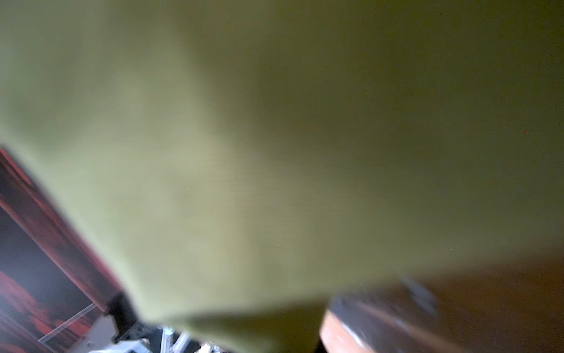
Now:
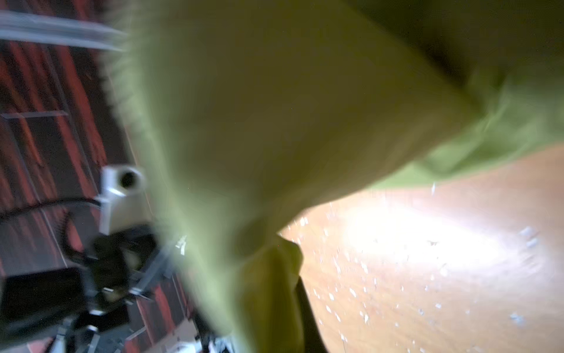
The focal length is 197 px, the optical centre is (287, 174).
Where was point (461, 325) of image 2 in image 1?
out of view
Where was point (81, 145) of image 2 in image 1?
out of view
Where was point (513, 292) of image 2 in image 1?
out of view
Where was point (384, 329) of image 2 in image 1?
out of view
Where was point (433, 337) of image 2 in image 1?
out of view
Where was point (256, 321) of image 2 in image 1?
on the gripper
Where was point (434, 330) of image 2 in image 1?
out of view
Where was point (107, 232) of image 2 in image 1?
moved
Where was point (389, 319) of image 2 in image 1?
out of view
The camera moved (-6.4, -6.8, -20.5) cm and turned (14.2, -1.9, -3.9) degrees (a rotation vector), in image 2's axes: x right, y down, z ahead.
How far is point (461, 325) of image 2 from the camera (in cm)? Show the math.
Same point in image 1: out of view, so can't triangulate
Depth ≈ 17.6 cm
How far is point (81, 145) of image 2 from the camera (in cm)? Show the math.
Same point in image 1: out of view, so can't triangulate
Depth ≈ 57.7 cm
